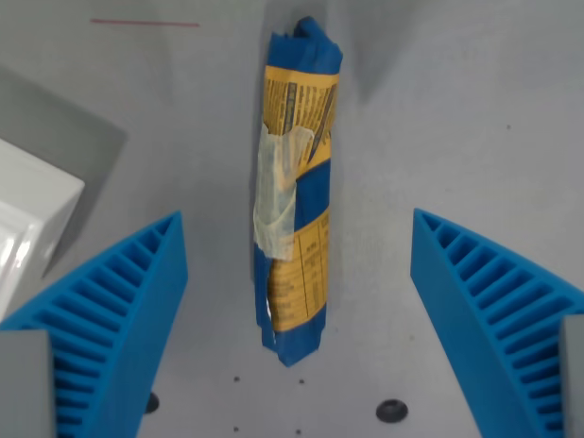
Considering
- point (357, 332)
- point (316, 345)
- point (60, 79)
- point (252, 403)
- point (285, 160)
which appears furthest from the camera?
point (252, 403)

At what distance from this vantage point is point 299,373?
315 millimetres

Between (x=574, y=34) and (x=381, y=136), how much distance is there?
3.50 inches

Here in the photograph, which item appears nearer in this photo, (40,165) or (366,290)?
(40,165)

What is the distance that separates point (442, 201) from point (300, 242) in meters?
0.075

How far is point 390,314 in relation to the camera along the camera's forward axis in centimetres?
29.9

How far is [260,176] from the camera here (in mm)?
239

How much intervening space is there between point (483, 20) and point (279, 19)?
0.085 m

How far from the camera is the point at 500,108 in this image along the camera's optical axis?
25.3cm

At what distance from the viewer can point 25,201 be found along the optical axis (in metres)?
0.234

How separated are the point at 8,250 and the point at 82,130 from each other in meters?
0.063

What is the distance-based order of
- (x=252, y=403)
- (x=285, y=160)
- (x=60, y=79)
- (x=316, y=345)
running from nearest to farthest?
(x=285, y=160) < (x=60, y=79) < (x=316, y=345) < (x=252, y=403)

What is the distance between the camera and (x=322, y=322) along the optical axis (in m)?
0.277

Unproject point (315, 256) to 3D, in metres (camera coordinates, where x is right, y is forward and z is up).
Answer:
(0.010, 0.257, -0.017)

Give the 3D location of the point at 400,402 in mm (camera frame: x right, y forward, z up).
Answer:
(61, 322, -103)

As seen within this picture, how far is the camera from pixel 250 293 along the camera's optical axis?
294mm

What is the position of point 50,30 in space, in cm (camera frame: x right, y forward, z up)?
(-10.1, 24.2, 7.9)

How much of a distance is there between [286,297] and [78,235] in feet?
0.356

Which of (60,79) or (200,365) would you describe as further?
(200,365)

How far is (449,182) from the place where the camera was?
0.878 feet

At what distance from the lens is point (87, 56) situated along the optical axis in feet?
0.808

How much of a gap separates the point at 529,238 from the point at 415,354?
0.086 m

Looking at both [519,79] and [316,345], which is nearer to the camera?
[519,79]
